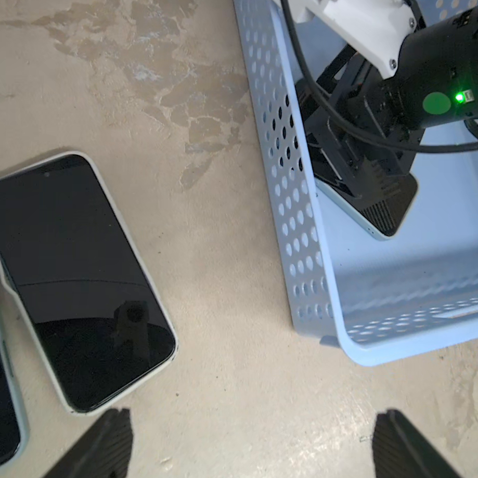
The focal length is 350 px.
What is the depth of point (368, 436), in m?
0.261
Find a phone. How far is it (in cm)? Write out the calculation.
Position in the image: (76, 278)
Edges: (22, 170), (129, 389)
Apparent size = √((129 − 22)² + (389 − 170)²) = 244 px
Physical size ≈ 14.6 cm
Depth = focal length × physical size ÷ apparent size = 350 × 14.6 ÷ 244 = 20.9 cm
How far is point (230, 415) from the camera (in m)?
0.236
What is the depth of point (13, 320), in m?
0.214
